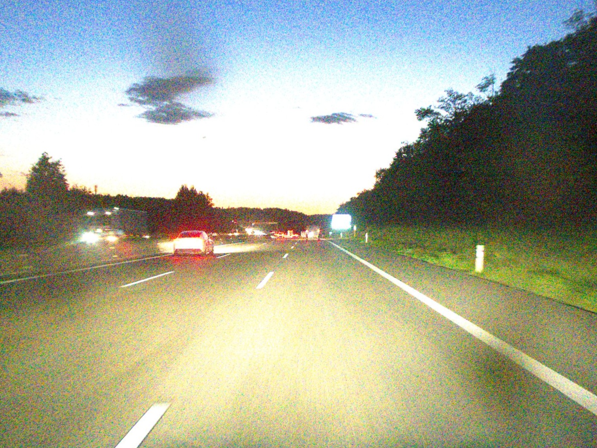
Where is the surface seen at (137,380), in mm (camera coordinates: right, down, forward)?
(-1621, 1498, 6867)

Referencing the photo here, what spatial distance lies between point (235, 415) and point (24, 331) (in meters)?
5.51

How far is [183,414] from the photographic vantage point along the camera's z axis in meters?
5.62

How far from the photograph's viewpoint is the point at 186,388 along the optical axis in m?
6.58

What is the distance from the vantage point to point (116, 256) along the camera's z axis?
33.7 metres

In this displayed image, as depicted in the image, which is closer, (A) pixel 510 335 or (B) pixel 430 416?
(B) pixel 430 416

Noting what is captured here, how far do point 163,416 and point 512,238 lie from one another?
3139 centimetres

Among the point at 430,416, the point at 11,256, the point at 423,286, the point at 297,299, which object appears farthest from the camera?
the point at 11,256

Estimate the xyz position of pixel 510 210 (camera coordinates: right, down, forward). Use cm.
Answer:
(1344, -82, 4245)

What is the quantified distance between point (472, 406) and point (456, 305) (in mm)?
8104

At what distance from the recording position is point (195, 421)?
542cm

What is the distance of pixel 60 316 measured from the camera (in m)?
11.7

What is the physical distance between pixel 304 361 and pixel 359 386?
4.54ft

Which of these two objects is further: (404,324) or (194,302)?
(194,302)

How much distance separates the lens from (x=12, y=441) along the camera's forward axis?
487 centimetres

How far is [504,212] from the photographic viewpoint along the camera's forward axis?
42.6 meters

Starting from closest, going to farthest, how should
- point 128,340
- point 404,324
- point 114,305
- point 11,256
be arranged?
point 128,340
point 404,324
point 114,305
point 11,256

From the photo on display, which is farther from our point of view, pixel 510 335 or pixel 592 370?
pixel 510 335

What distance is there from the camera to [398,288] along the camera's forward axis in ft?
57.8

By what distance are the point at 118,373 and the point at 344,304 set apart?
23.2 ft

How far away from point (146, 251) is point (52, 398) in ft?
114

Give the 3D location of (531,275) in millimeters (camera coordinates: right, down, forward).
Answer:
(6883, 1469, 19752)

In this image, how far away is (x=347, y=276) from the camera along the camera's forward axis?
2166cm
